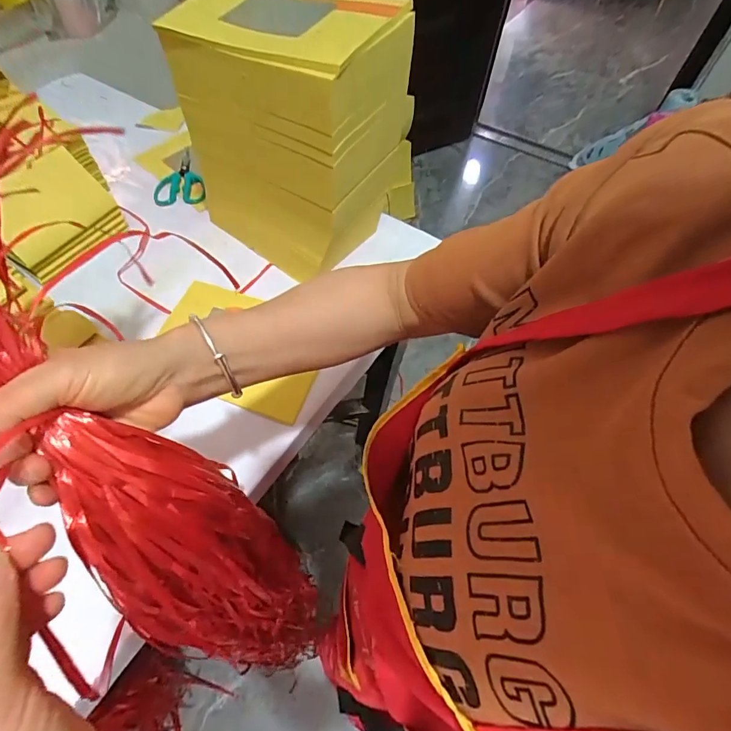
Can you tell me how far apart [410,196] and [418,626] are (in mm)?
1780

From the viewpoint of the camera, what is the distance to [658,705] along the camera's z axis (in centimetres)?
14.2

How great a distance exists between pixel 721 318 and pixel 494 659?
5.77 inches

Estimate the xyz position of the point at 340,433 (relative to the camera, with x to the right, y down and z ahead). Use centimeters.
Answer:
(-9.2, 22.5, 149.4)

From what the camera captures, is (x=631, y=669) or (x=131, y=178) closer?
(x=631, y=669)

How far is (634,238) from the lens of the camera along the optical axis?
7.80 inches

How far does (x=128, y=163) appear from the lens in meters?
0.775

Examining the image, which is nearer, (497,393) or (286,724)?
(497,393)

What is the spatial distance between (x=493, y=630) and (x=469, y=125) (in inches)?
112.36

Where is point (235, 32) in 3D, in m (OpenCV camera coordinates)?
(-0.133, -0.339, 0.414)

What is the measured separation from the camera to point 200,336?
0.837 feet

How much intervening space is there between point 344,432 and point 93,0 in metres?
1.339

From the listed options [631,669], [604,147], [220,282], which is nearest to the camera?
[631,669]

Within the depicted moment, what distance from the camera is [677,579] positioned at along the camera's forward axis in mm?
147

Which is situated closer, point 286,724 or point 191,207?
point 191,207

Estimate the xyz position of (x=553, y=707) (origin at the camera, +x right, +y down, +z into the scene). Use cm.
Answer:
(6.2, 11.6, 16.5)

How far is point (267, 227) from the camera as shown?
1.959ft

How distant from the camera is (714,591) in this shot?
140 mm

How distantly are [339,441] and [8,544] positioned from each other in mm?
1330

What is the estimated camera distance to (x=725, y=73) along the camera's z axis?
172.2 centimetres

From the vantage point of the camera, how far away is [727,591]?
138mm

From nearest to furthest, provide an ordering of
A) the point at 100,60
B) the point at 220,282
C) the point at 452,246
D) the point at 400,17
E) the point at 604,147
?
the point at 452,246 → the point at 400,17 → the point at 220,282 → the point at 100,60 → the point at 604,147

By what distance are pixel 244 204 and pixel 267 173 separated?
0.092m
